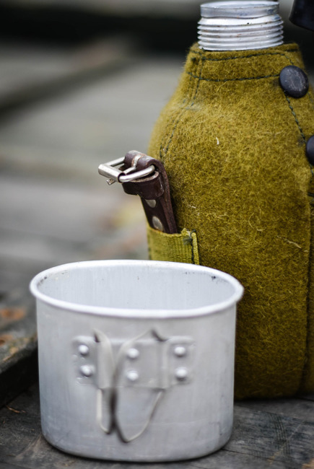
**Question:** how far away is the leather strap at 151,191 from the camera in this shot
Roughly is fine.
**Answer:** Close to 58 cm.

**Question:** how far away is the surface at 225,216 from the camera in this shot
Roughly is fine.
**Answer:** Close to 58 cm.

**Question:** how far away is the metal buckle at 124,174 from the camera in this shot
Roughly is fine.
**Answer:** Close to 57 cm.

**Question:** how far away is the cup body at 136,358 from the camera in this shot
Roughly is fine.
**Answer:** Close to 52 cm.

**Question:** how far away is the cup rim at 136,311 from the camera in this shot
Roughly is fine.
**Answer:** Close to 52 cm.

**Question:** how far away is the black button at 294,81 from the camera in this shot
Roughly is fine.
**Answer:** Close to 58 cm.

